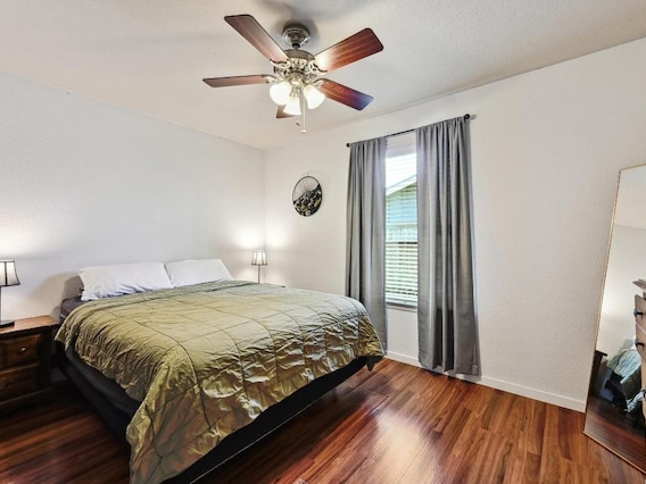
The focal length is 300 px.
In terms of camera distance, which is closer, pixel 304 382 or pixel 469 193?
pixel 304 382

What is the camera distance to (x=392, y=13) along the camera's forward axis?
1.81 metres

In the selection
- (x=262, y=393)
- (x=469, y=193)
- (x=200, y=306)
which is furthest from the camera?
(x=469, y=193)

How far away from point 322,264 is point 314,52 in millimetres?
2349

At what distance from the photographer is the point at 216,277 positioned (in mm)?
3495

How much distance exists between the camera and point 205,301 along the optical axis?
238cm

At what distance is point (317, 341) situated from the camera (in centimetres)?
201

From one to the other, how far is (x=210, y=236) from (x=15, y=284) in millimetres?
1930

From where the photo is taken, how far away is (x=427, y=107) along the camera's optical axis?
2973mm

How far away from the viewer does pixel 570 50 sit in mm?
2181

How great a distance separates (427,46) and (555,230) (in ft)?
5.51

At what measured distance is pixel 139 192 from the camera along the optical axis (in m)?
3.20

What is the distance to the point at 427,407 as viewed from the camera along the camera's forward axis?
91.2 inches

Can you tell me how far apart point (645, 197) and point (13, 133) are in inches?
184

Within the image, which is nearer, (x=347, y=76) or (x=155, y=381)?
(x=155, y=381)

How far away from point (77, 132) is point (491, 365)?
14.1 feet

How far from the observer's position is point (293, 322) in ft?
6.37

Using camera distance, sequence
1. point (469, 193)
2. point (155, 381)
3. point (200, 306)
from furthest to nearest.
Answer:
point (469, 193) > point (200, 306) > point (155, 381)

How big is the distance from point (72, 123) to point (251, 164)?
81.3 inches

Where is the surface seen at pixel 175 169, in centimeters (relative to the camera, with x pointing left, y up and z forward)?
(173, 84, 351)

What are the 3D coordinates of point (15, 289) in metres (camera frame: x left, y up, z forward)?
(2.55, -0.39, 2.45)

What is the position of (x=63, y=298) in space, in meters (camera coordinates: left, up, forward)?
(2.36, -0.51, 2.70)

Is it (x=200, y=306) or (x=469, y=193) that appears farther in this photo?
(x=469, y=193)
